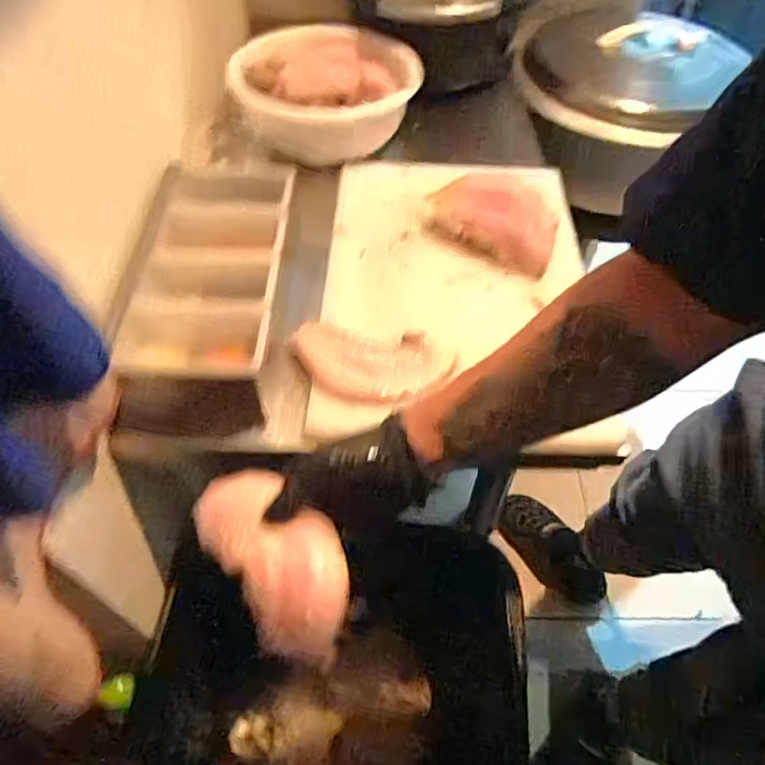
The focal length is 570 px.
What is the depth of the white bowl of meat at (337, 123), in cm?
81.2
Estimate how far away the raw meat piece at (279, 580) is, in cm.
41.7
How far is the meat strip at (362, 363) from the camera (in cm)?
56.2
